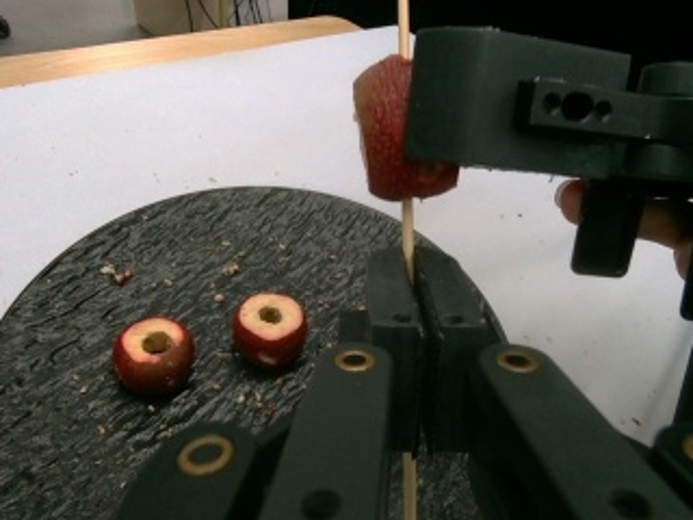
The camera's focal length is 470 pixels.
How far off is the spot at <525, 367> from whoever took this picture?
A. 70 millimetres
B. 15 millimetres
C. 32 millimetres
A
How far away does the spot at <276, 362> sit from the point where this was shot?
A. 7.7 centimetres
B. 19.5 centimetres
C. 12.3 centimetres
B
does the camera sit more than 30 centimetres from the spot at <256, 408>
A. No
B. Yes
A
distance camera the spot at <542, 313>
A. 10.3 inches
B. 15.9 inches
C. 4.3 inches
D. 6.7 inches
A
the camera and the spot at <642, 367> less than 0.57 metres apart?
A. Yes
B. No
A
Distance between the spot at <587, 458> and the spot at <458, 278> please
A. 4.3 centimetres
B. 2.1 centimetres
A
